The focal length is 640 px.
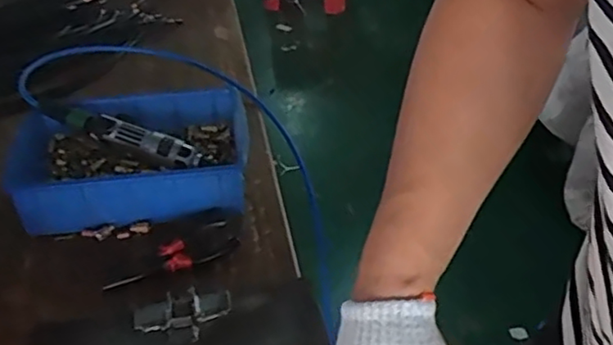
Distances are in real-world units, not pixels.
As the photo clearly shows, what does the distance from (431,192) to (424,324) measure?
0.078 metres

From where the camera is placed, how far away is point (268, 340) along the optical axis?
25.43 inches

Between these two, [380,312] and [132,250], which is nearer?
[380,312]

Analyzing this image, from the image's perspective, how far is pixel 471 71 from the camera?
0.391m

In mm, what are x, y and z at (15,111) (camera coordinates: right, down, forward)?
(-445, -94, 985)

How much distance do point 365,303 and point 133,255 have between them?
450mm

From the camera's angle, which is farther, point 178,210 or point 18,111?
point 18,111

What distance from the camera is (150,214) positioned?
30.90 inches

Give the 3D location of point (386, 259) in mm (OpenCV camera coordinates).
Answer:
(48, 52, 382)

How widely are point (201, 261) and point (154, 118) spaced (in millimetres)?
254

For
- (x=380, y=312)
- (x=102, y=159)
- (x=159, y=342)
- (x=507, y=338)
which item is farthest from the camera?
(x=507, y=338)

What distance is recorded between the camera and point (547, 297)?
1.603 meters

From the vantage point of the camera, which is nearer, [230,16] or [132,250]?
[132,250]

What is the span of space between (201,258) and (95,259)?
12.4 centimetres

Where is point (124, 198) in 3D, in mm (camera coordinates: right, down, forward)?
(-215, 31, 759)

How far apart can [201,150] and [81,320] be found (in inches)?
12.09

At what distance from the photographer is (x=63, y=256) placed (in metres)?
0.753

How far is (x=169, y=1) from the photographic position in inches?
52.81

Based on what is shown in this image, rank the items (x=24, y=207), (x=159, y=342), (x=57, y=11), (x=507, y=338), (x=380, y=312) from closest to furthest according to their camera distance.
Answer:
(x=380, y=312) < (x=159, y=342) < (x=24, y=207) < (x=57, y=11) < (x=507, y=338)

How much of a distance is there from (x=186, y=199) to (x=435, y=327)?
0.469m

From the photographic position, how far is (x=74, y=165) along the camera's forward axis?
0.859 meters

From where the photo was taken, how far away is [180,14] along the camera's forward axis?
4.297ft

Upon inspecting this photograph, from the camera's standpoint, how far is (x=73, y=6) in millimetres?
1223
